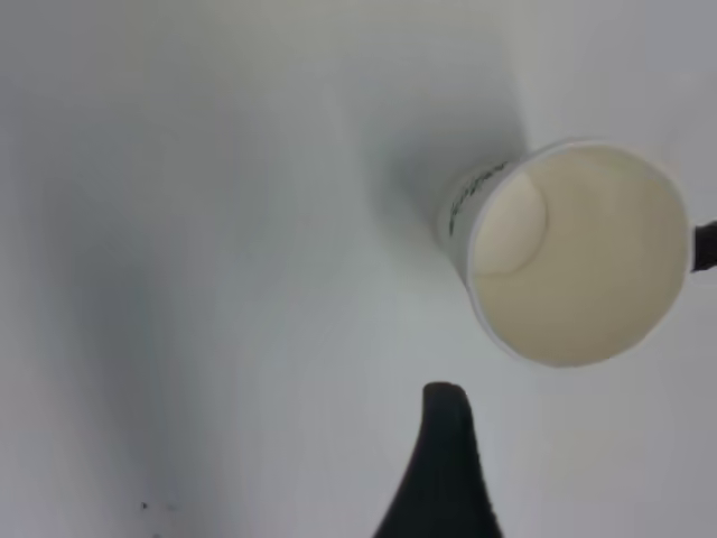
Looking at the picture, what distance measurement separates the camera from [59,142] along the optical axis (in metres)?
0.337

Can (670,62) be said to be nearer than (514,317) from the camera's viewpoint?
No

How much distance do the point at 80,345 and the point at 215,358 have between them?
0.070 m

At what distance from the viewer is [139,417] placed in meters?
0.377

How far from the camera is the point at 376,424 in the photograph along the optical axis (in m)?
0.396

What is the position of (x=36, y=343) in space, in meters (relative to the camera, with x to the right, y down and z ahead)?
(-0.171, 0.034, 0.360)

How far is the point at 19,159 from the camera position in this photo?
336mm

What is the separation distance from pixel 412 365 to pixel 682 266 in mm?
166

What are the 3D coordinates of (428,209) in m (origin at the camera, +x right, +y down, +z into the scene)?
(0.034, -0.037, 0.369)

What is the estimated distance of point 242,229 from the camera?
14.12 inches

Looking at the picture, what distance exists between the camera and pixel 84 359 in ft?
1.198

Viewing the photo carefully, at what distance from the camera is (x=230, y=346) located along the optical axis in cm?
37.4

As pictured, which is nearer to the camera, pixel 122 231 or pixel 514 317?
pixel 514 317

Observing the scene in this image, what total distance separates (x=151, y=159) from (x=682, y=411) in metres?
0.338

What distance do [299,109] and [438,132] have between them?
7.3cm

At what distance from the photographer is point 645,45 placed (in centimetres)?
36.1

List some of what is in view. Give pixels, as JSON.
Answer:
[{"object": "cup", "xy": [566, 250]}]

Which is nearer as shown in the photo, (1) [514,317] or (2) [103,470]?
(1) [514,317]
